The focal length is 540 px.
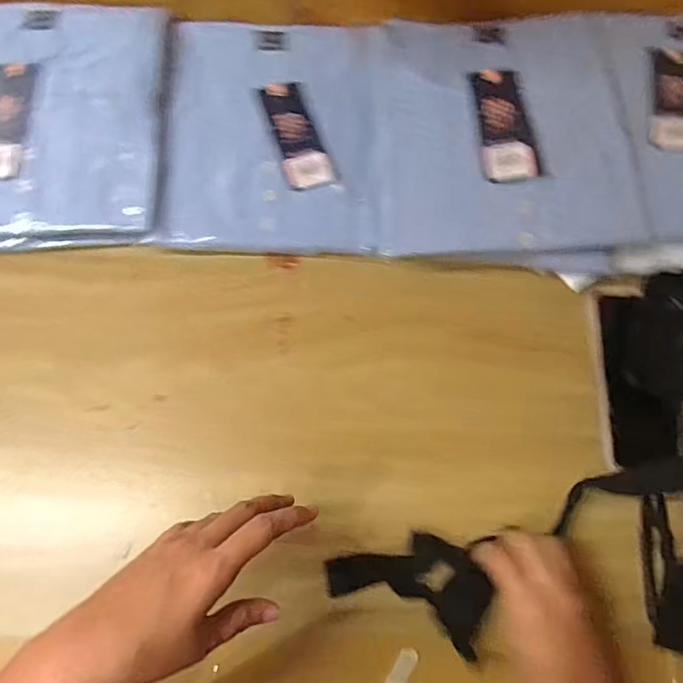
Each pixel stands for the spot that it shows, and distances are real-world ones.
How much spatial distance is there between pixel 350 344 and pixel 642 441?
24.0 cm

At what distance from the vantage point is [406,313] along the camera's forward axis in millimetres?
453

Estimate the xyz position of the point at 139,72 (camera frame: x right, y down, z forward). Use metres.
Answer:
(-0.188, -0.251, 0.511)

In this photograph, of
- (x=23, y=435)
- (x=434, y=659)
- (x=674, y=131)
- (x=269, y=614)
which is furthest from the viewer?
(x=674, y=131)

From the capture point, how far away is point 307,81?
20.56 inches

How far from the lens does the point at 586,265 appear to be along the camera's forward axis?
459 millimetres

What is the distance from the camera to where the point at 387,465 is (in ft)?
1.361

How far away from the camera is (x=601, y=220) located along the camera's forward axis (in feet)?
1.452

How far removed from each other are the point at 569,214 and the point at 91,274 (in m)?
0.406

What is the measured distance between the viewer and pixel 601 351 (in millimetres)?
444

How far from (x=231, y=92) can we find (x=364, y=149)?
14.2 cm

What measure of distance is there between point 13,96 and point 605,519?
603 millimetres

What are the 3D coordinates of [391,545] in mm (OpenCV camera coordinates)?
(37, 150, 394)

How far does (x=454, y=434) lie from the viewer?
0.417 m

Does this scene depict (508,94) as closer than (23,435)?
No

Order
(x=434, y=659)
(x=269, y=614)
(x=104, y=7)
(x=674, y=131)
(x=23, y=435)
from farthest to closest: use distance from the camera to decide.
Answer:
(x=104, y=7)
(x=674, y=131)
(x=23, y=435)
(x=434, y=659)
(x=269, y=614)

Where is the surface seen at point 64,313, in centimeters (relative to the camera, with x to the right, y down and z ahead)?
(-23.2, -2.3, 45.9)

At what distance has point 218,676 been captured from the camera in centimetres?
36.6

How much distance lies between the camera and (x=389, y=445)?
42.0cm

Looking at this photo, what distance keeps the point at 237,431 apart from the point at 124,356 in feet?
0.370

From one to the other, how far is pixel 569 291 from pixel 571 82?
0.194 metres

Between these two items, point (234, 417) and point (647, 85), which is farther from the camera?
point (647, 85)

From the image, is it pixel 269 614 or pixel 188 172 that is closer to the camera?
pixel 269 614
